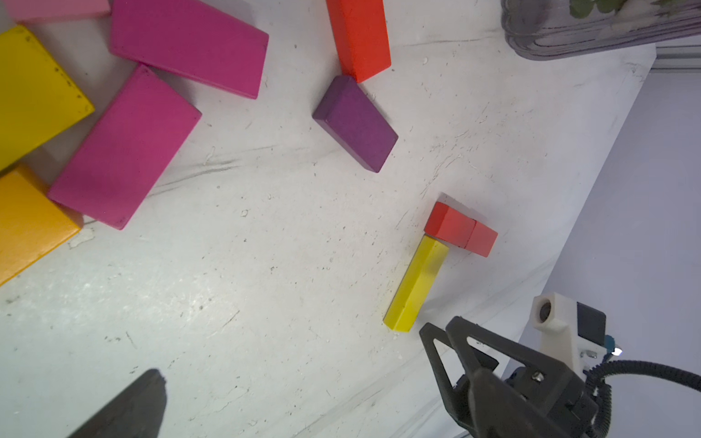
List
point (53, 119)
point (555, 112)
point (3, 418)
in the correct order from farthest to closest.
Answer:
point (555, 112)
point (3, 418)
point (53, 119)

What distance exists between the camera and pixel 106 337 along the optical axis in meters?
0.146

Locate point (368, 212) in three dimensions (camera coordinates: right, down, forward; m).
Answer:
(0.012, -0.005, 0.239)

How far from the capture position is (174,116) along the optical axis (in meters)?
0.122

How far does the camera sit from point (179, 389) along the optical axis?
0.183 metres

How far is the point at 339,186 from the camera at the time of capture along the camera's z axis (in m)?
0.212

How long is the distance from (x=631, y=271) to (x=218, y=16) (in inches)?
28.24

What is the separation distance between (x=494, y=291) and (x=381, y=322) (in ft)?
0.773

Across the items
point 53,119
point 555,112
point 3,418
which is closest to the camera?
point 53,119

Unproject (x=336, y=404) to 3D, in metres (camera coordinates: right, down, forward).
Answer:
(-0.015, 0.168, 0.300)

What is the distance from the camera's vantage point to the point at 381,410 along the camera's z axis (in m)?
0.363

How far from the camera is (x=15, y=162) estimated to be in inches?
4.06

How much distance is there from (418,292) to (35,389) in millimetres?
271

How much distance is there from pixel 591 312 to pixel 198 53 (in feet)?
1.225

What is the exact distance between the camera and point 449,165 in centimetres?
28.9

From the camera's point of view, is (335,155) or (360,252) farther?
(360,252)

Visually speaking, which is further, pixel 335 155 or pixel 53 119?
pixel 335 155

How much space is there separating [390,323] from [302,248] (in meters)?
0.134

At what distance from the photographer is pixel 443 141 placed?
0.271m

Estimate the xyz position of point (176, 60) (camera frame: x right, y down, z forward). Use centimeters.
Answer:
(-7.0, -6.0, 11.6)

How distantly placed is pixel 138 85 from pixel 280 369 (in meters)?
0.202

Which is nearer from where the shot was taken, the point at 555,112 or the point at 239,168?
the point at 239,168

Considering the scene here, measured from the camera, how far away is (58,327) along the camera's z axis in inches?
5.16
